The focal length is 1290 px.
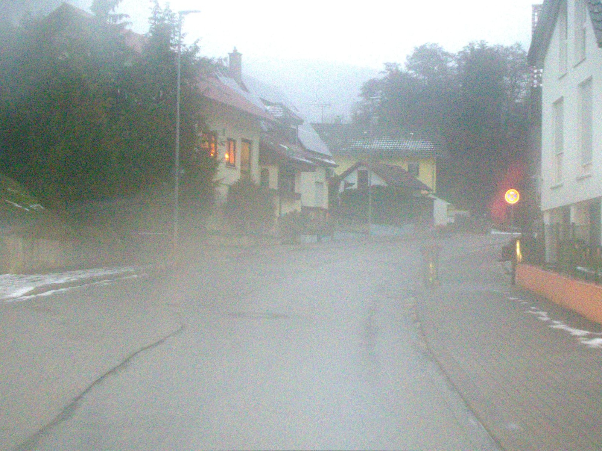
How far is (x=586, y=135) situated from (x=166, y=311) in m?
16.2

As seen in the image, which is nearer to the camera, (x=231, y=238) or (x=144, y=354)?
(x=144, y=354)

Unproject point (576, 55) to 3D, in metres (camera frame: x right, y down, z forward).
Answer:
(7.28, -4.47, 34.05)

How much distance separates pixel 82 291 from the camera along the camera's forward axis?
23.6m

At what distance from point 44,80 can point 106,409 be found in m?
23.4

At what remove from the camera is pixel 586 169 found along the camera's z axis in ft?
104

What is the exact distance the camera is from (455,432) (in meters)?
8.94

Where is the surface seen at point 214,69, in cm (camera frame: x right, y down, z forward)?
(-315, -563, 4686)

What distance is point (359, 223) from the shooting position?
74315 mm

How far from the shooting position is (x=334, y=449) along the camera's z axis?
8370mm

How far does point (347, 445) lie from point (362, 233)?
62.2 meters

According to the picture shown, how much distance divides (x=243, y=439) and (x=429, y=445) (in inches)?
48.8

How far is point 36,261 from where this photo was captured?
27.4 m

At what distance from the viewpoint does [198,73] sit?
45851mm

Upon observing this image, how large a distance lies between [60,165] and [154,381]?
21.4 m

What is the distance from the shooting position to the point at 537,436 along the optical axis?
8738 mm

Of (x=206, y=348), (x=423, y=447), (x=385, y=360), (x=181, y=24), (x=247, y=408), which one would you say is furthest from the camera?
(x=181, y=24)

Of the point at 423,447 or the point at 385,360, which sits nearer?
the point at 423,447

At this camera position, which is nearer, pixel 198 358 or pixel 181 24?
pixel 198 358

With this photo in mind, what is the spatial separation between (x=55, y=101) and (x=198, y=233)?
44.3 feet

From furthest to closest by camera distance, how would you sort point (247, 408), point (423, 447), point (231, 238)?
1. point (231, 238)
2. point (247, 408)
3. point (423, 447)

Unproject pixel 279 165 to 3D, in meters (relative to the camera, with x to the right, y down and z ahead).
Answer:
(-1.03, -2.91, 62.95)

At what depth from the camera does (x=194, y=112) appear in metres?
46.3
